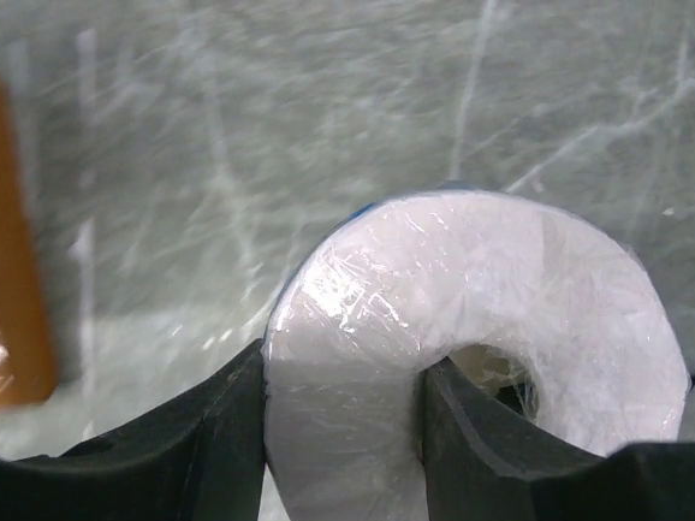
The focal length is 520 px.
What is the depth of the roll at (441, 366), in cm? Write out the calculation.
True size ≈ 10.3 cm
Edges: (270, 462), (634, 259)
Size in the image = sqrt((634 - 270)^2 + (462 - 259)^2) = 417 px
Distance = focal length * true size / size in the image = 520 * 10.3 / 417 = 12.8 cm
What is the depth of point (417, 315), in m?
0.125
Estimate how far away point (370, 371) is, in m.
0.126
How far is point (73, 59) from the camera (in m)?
0.298
